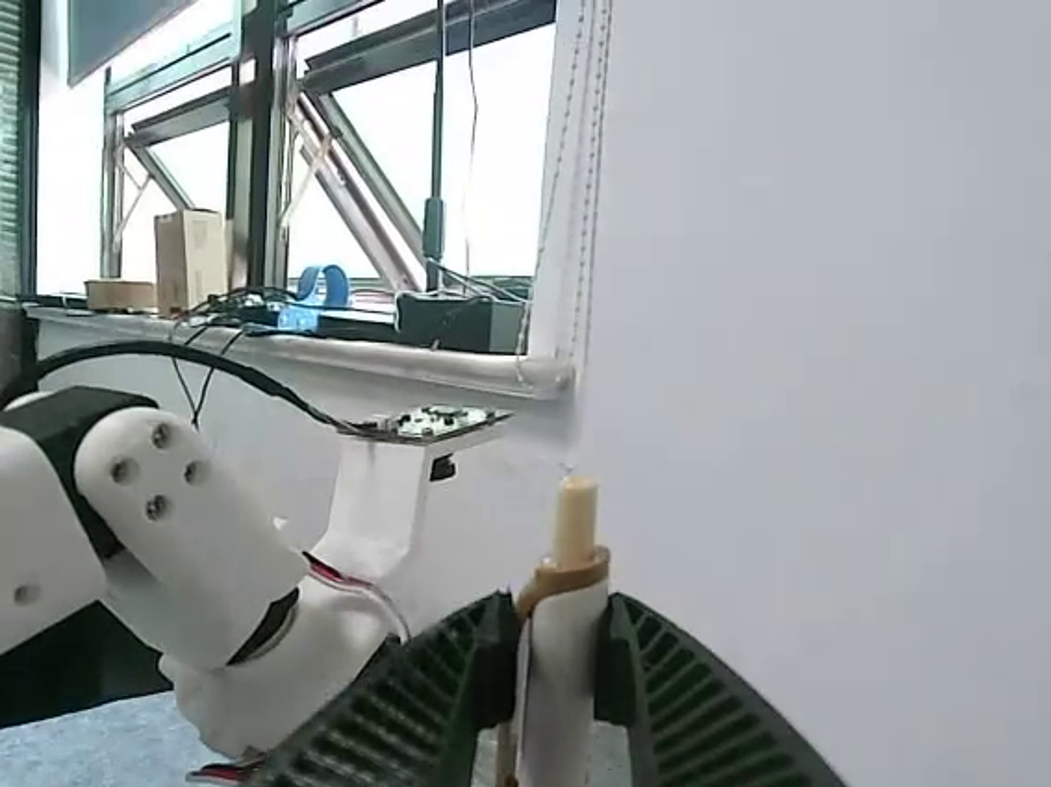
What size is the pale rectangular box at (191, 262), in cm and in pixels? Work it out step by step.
Actual size ≈ 15.4 cm
Edges: (190, 210), (192, 308)
Apparent size = sqrt((192 - 190)^2 + (308 - 210)^2) = 98 px
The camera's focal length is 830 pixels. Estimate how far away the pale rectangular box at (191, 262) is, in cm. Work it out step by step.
Distance from the camera = focal length * actual size / apparent size = 830 * 15.4 / 98 = 130.4 cm
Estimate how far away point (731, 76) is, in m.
0.563
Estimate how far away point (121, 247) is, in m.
1.795
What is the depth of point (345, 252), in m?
1.243
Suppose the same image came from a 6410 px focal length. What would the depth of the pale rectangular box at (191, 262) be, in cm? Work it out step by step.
Distance from the camera = focal length * actual size / apparent size = 6410 * 15.4 / 98 = 1007.3 cm
